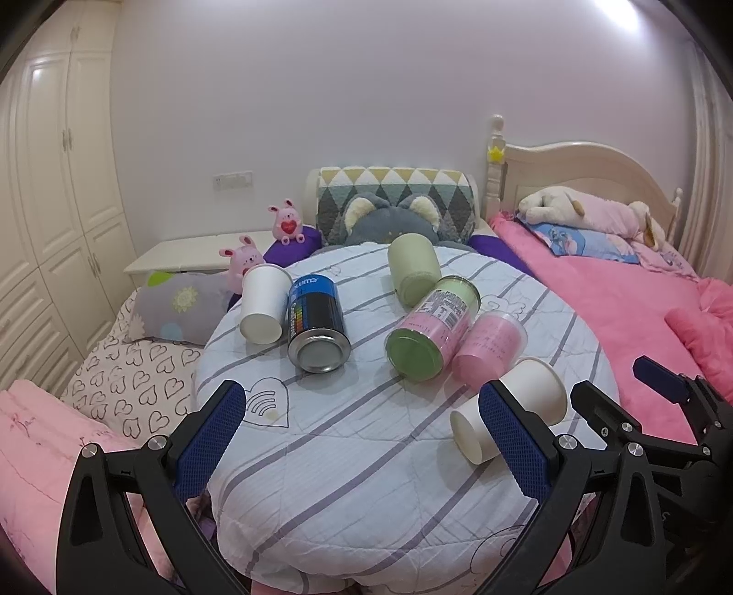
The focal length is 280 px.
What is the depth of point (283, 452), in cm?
21.0
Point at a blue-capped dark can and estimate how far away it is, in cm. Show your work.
Pixel: (319, 346)
Edges: (288, 324), (343, 323)
Apparent size = √((343 − 288)² + (324 − 323)²) = 55 px
Physical size ≈ 5.8 cm
Depth = focal length × physical size ÷ apparent size = 280 × 5.8 ÷ 55 = 29.5 cm
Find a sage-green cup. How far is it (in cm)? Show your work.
Pixel: (411, 255)
Edges: (391, 276), (438, 261)
Apparent size = √((438 − 391)² + (276 − 261)²) = 49 px
Physical size ≈ 7.1 cm
Depth = focal length × physical size ÷ apparent size = 280 × 7.1 ÷ 49 = 40.6 cm
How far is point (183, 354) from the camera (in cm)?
88.8
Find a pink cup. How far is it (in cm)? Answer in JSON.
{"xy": [495, 342], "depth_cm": 25.0}
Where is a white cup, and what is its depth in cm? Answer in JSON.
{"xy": [265, 283], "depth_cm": 33.6}
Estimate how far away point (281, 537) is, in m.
0.151
